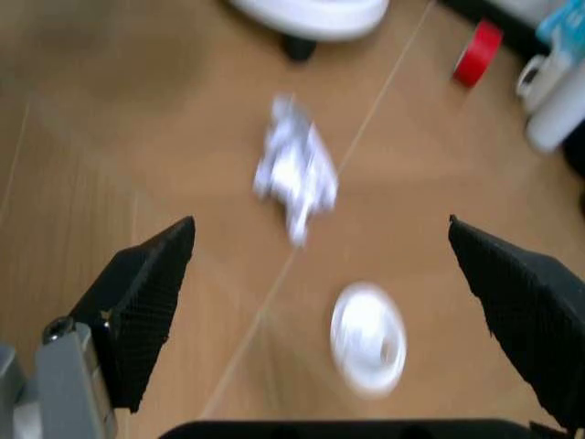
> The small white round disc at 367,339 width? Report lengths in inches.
Roughly 4.0 inches
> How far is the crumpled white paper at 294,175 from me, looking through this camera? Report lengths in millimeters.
Roughly 375 millimeters
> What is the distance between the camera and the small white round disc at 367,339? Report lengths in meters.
Roughly 0.373 meters
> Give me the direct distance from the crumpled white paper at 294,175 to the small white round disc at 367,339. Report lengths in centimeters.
Roughly 18.1 centimeters
